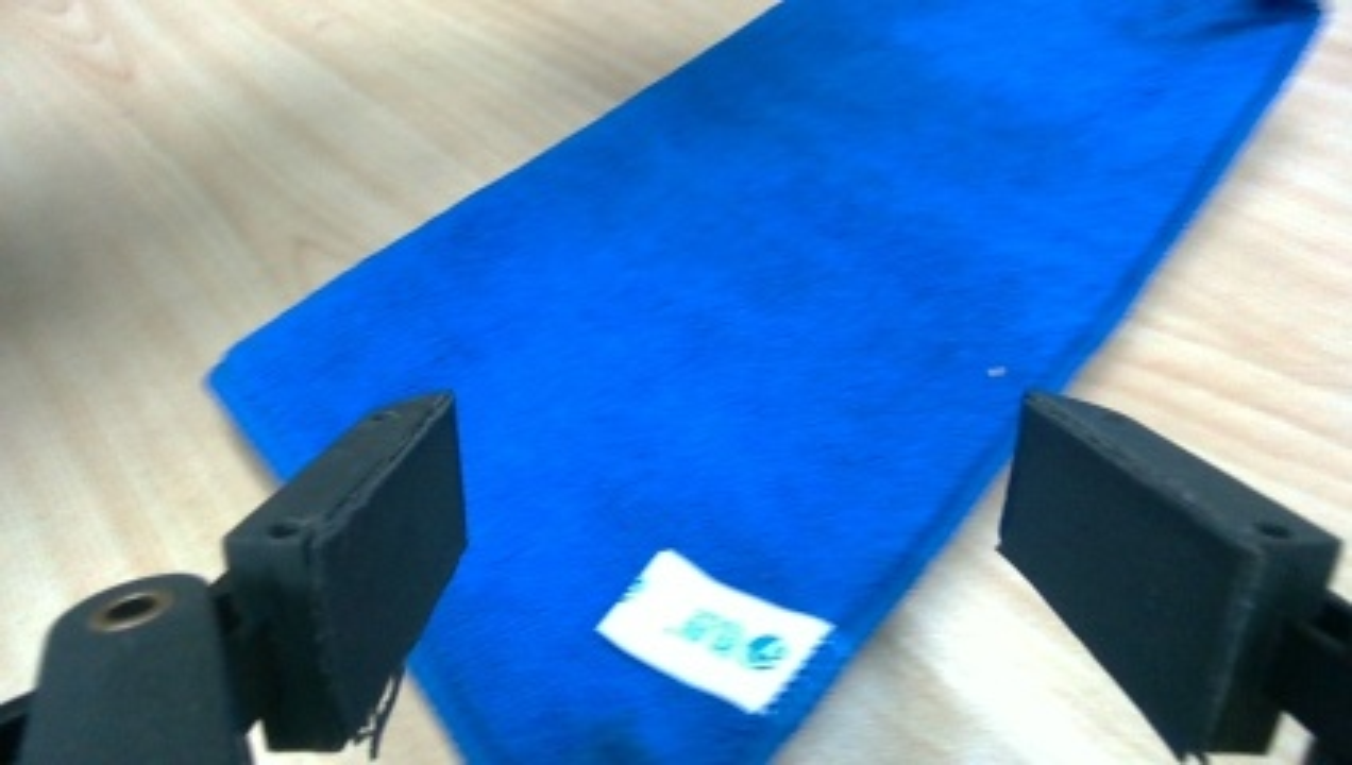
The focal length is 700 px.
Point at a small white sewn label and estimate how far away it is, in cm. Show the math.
Position in the image: (703, 629)
Edges: (626, 593), (797, 671)
Apparent span = √((797 - 626)² + (671 - 593)²) = 188 px
Real span ≈ 3.5 cm
Depth = focal length × real span / apparent span = 700 × 3.5 / 188 = 13.0 cm
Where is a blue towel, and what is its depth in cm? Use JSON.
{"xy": [738, 313], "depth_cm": 17.5}
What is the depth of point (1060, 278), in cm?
17.3
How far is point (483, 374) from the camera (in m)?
0.17
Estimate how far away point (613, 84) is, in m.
0.24
